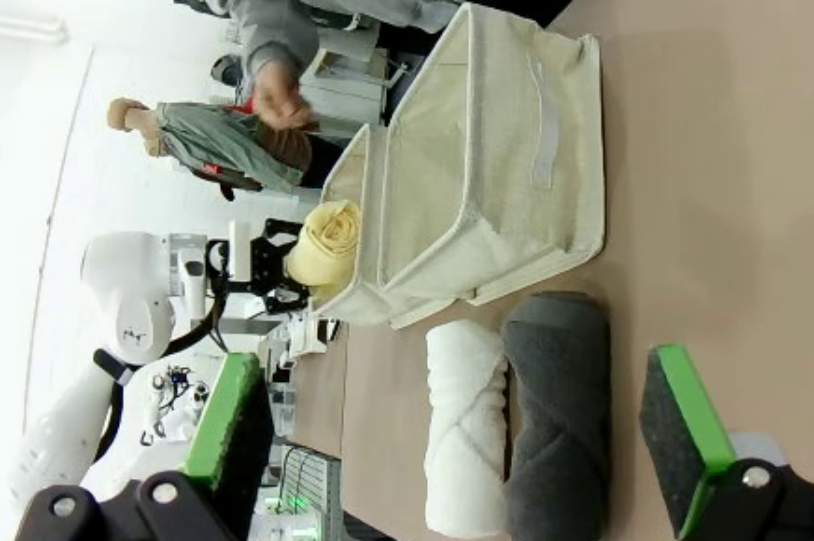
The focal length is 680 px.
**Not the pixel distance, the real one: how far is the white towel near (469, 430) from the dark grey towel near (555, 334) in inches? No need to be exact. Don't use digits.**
seven inches

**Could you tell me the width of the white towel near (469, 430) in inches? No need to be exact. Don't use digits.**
three inches

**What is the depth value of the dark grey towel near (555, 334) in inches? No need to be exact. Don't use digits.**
twenty inches

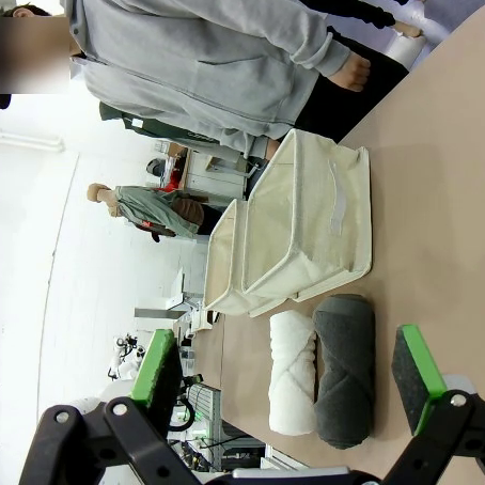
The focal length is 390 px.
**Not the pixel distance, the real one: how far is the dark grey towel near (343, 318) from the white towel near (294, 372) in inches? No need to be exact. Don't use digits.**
seven inches

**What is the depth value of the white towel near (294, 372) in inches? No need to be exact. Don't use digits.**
twenty-four inches

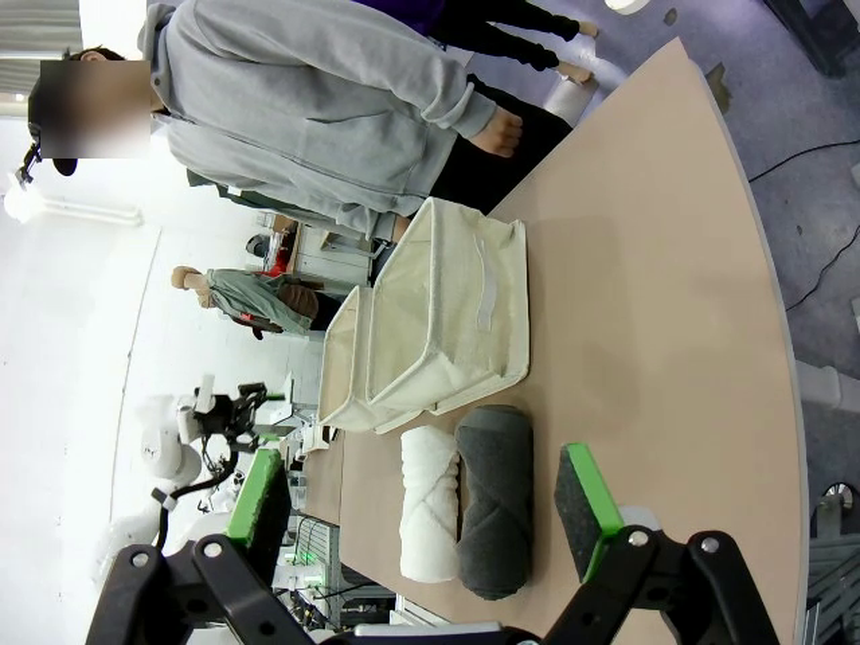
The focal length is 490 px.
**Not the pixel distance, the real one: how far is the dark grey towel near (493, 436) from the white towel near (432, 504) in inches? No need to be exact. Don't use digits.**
seven inches

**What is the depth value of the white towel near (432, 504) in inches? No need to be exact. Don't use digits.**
twenty-four inches

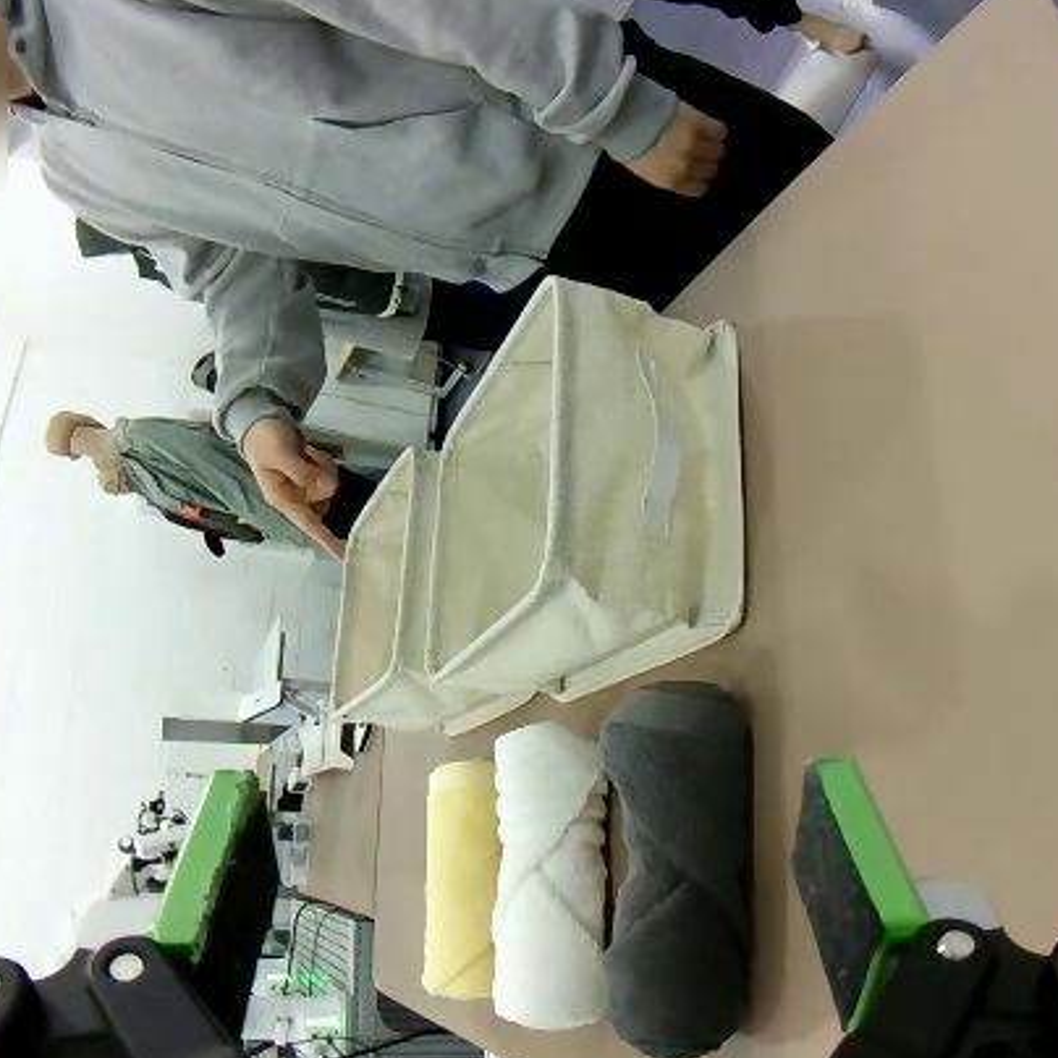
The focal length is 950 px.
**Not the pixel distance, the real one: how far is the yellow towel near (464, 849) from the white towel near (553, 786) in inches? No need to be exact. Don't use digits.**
eight inches

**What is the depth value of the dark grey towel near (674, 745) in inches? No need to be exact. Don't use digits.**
twenty inches

